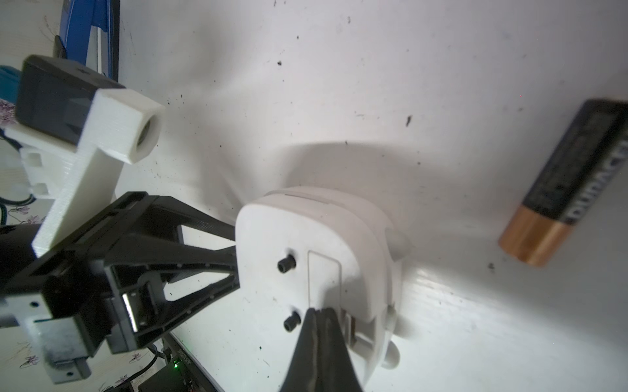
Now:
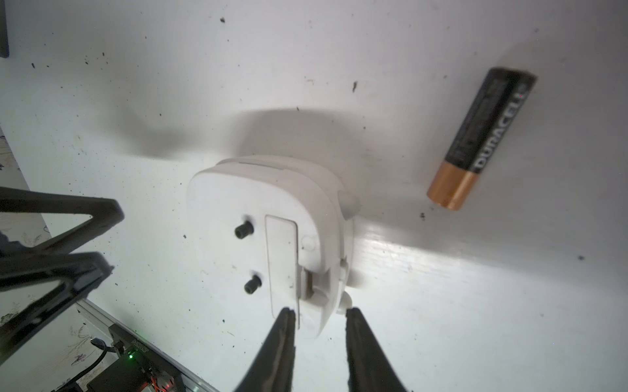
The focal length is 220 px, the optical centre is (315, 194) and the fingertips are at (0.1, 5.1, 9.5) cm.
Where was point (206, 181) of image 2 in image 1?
[254, 212]
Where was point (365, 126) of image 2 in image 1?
[420, 162]
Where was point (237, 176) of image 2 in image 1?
[282, 209]
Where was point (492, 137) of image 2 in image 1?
[594, 182]
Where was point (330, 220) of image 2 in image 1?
[376, 262]
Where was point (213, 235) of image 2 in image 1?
[257, 265]
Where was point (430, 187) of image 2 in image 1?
[503, 235]
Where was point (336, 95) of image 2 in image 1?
[388, 129]
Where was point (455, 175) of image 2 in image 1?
[537, 224]
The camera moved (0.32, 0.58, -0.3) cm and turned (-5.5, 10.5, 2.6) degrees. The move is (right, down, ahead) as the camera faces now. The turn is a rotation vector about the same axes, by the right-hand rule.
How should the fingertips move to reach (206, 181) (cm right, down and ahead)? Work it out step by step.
Match in image 1: (254, 212)
Lens distortion: small, but non-square pixels can throw off triangulation
Depth: about 10.9 cm
Right of the camera = (x - centre x) * depth / focal length = (206 - 315) * 10.9 / 220 = -5.4 cm
Down from the camera = (y - centre y) * depth / focal length = (181 - 194) * 10.9 / 220 = -0.6 cm
From the fingertips = (right, down, depth) - fingertips = (-5.4, -0.6, 10.9) - (0.1, 5.1, 9.5) = (-5.5, -5.7, 1.4) cm
Is that point where the fingertips would close? no
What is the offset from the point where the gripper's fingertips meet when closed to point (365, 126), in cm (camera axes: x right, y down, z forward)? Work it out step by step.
Match in image 1: (420, 162)
Lens distortion: small, but non-square pixels can throw off triangulation
Depth: about 10.6 cm
Right of the camera: about 2.4 cm
Down from the camera: about -3.0 cm
From the fingertips = (right, down, depth) - fingertips = (2.4, -3.0, 10.6) - (0.1, 5.1, 9.5) = (2.3, -8.1, 1.1) cm
Is that point where the fingertips would close? no
